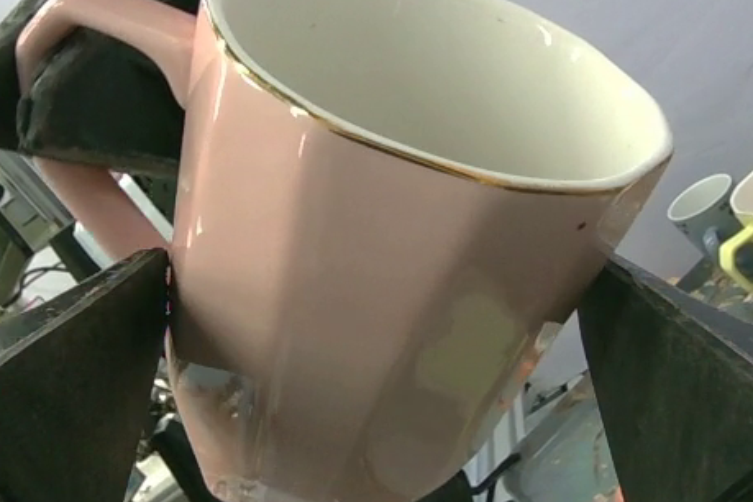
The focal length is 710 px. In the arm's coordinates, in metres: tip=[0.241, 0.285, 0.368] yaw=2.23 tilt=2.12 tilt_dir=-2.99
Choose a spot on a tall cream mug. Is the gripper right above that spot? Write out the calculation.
Tall cream mug: at (374, 64)
Where the gripper would land: (371, 260)
Error right in the picture ≈ 0.026 m
Error up in the picture ≈ 0.009 m
Picture right, in the arm's axes = (cos(yaw), sin(yaw)) = (cos(2.23), sin(2.23)) = (-0.612, 0.790)
Picture up, in the arm's axes = (-sin(yaw), cos(yaw)) = (-0.790, -0.612)
Move = error right × picture right + error up × picture up = 0.026 × (-0.612, 0.790) + 0.009 × (-0.790, -0.612) = (-0.023, 0.015) m
Goal = tip + move = (0.241, 0.285) + (-0.023, 0.015) = (0.218, 0.300) m
Length of the move = √((-0.023)² + 0.015²) = 0.027 m
Lined up (within 0.02 m)? 0.027 ≥ 0.02, so no
